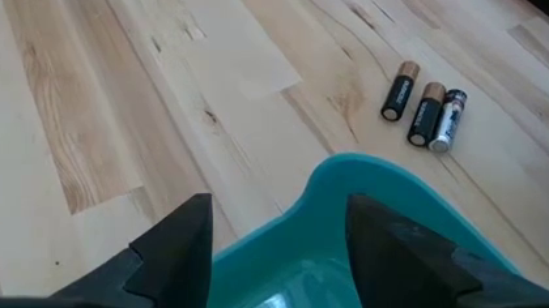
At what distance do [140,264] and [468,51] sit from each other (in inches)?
13.10

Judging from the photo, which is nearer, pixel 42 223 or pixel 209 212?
pixel 209 212

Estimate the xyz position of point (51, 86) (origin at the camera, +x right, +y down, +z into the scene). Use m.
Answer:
(-0.153, -0.046, 0.276)

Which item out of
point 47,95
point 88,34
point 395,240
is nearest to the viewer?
point 395,240

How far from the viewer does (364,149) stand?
0.906 ft

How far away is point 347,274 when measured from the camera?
22.8cm

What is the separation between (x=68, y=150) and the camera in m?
0.252

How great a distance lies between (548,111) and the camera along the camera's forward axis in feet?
1.015

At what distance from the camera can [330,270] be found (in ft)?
0.746

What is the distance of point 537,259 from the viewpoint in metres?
0.249

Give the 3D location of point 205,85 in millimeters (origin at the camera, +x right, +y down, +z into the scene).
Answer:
(-48, -48, 291)

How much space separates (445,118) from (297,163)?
3.94 inches

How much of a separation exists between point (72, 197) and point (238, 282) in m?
0.110

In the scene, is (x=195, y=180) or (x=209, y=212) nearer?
(x=209, y=212)

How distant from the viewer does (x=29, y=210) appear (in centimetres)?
22.9

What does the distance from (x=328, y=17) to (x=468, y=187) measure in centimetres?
16.6

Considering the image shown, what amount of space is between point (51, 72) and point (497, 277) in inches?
11.70

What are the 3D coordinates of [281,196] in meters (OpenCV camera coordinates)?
(0.004, 0.025, 0.252)

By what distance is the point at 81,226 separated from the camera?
228mm

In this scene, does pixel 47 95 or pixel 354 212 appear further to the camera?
pixel 47 95

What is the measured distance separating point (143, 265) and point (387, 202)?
13.6 cm

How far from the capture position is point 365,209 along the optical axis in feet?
0.310

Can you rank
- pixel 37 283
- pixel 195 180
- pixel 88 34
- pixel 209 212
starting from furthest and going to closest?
pixel 88 34
pixel 195 180
pixel 37 283
pixel 209 212
